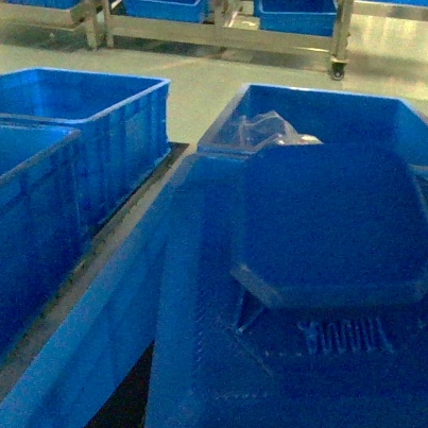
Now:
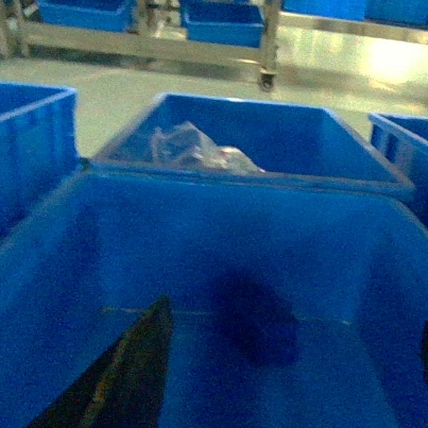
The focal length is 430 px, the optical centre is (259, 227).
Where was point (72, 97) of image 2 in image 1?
[166, 86]
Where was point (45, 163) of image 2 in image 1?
[143, 146]
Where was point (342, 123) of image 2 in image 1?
[418, 114]
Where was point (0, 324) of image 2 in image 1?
[149, 269]
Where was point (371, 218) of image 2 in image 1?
out of view
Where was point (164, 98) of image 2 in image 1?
[247, 88]
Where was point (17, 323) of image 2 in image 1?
[157, 271]
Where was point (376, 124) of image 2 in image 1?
out of view
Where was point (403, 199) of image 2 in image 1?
out of view
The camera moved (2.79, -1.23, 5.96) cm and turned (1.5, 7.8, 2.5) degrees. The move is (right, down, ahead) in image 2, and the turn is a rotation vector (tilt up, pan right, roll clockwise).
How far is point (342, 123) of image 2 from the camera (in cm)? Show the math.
Same point in image 1: (418, 114)
Lens distortion: small
Without the rotation = (418, 114) rotated by (-1.5, -7.8, -2.5) degrees = (349, 125)
Shift in x = 349 - 342 = 7 px, too small to triangulate
Depth by eye ~ 75.9 cm
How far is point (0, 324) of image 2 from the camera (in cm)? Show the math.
Same point in image 1: (149, 269)
Lens distortion: small
Without the rotation = (149, 269) rotated by (-1.5, -7.8, -2.5) degrees = (86, 289)
Shift in x = 86 - 0 = 86 px
Pixels from centre = 86 - 259 = -173 px
Depth = (focal length * move right - pixels from centre * move ahead) / shift = (430 * 2.79 - (-173) * 5.96) / 86 = (1199.7 - (-1031.08)) / 86 = 2230.78 / 86 = 25.9 cm
